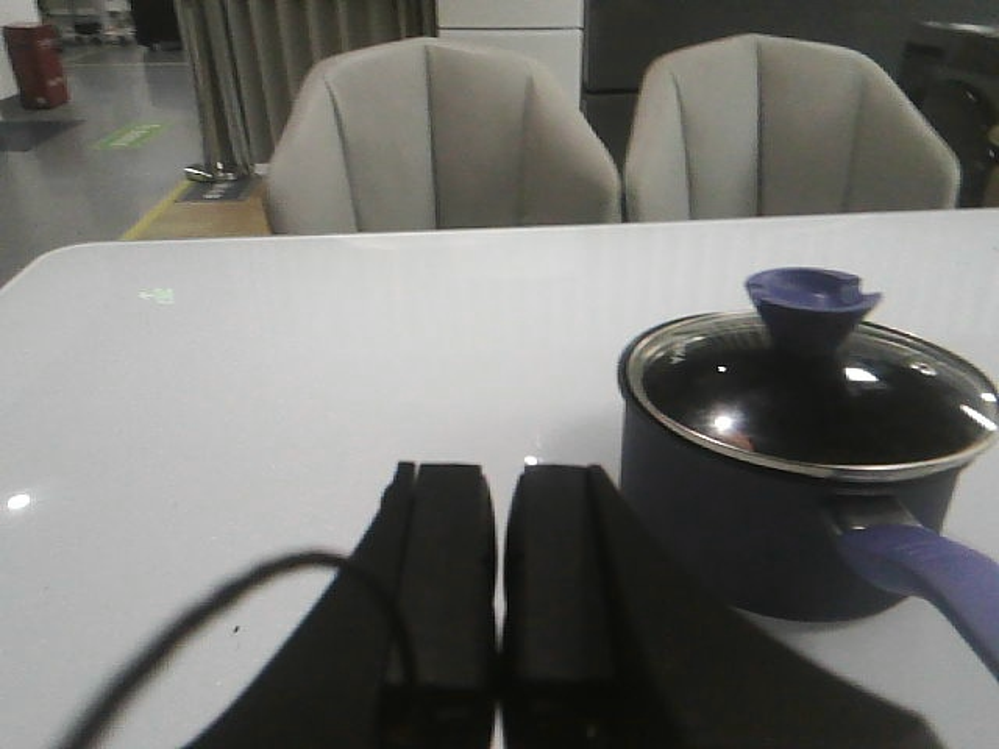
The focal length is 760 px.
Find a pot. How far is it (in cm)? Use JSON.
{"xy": [771, 498], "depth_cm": 32.3}
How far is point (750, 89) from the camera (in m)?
1.168
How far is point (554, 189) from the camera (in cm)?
108.3
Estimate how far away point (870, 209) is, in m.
1.140
